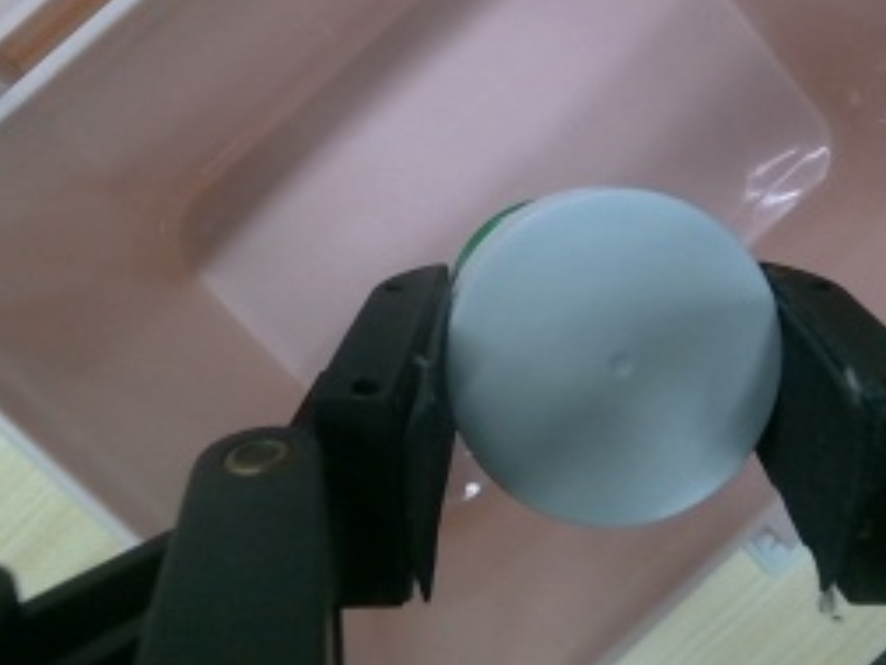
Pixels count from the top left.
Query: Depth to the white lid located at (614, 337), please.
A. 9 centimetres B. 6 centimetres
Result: A. 9 centimetres
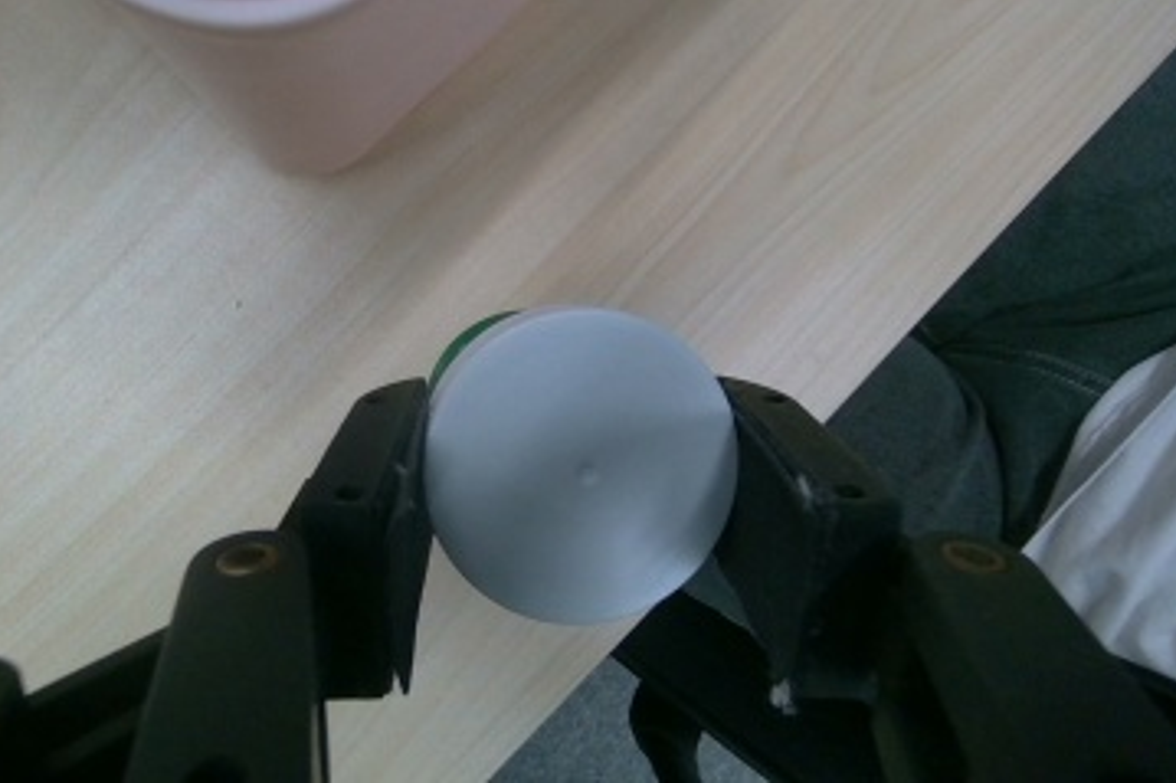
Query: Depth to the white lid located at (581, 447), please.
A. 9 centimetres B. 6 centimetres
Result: A. 9 centimetres
